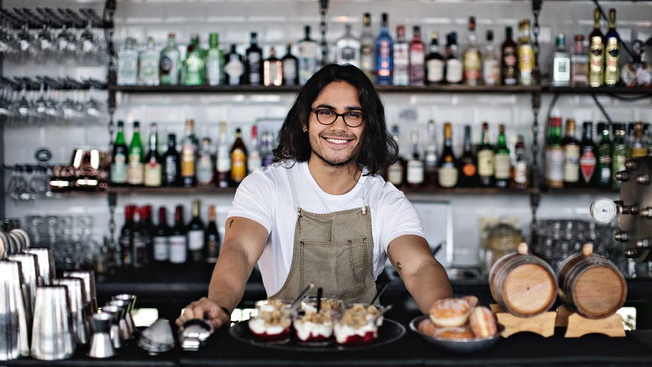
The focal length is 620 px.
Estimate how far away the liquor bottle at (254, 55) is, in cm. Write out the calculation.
Endpoints: (254, 31), (254, 85)
Actual span ~ 24.7 cm
Apparent span = 85 - 31 = 54 px
Distance from the camera = focal length * actual span / apparent span = 620 * 24.7 / 54 = 283.6 cm
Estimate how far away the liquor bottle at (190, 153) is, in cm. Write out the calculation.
Endpoints: (191, 119), (187, 186)
Actual span ~ 31.6 cm
Apparent span = sqrt((191 - 187)**2 + (186 - 119)**2) = 67 px
Distance from the camera = focal length * actual span / apparent span = 620 * 31.6 / 67 = 292.4 cm
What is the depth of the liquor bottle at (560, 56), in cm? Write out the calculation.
Endpoints: (561, 33), (561, 86)
Actual span ~ 24.3 cm
Apparent span = 86 - 33 = 53 px
Distance from the camera = focal length * actual span / apparent span = 620 * 24.3 / 53 = 284.3 cm
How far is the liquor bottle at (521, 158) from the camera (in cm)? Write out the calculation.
Endpoints: (520, 134), (520, 189)
Actual span ~ 24.8 cm
Apparent span = 189 - 134 = 55 px
Distance from the camera = focal length * actual span / apparent span = 620 * 24.8 / 55 = 279.6 cm
